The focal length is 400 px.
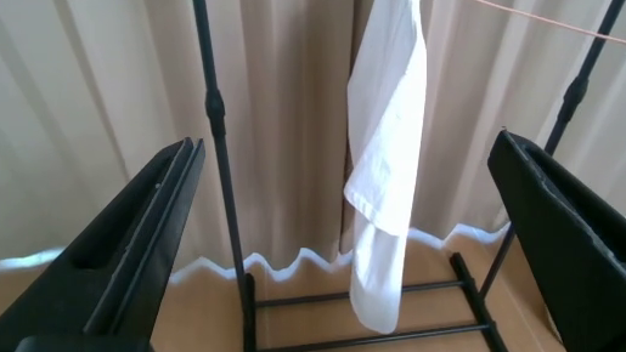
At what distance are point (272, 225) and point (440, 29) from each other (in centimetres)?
79.0

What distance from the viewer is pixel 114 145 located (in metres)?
1.086

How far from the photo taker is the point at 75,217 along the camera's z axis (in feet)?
4.200

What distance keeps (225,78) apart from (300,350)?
840mm

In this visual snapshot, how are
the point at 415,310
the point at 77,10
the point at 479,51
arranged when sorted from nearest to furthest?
the point at 77,10 → the point at 479,51 → the point at 415,310

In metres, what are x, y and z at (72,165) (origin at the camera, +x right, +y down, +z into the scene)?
(-0.693, -0.030, 1.133)

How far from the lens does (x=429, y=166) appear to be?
1.326 m

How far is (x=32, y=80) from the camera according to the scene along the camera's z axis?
947 millimetres

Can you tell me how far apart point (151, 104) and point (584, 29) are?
3.800ft

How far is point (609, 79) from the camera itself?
1.143 m

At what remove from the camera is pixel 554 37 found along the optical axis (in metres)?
1.046

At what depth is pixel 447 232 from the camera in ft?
4.929

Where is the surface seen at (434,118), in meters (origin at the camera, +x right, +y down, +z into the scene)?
(0.368, -0.177, 1.198)

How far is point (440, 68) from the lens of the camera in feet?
3.542

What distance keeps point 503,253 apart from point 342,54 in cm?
74.0

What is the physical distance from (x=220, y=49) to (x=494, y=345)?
117.1cm

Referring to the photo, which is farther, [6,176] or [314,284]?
[314,284]

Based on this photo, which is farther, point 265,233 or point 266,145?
point 265,233

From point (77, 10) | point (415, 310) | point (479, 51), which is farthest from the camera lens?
point (415, 310)

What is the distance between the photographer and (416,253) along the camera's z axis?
5.010ft

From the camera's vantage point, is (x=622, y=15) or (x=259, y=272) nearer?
(x=622, y=15)

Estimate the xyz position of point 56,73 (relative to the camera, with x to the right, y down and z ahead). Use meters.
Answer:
(-0.618, -0.248, 0.941)

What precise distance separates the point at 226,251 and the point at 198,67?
0.718 meters
